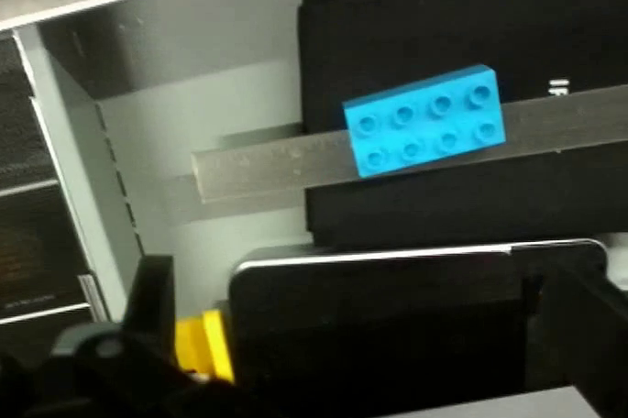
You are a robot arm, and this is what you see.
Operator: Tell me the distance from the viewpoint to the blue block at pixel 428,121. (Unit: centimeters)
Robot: The distance from the camera to the blue block at pixel 428,121 is 29.8 centimeters.
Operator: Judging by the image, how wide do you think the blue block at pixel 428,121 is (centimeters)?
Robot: In reality, the blue block at pixel 428,121 is 3.5 centimeters wide.
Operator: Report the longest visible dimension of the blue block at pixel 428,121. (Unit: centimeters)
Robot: Measured along its longest side, the blue block at pixel 428,121 is about 6.5 centimeters.
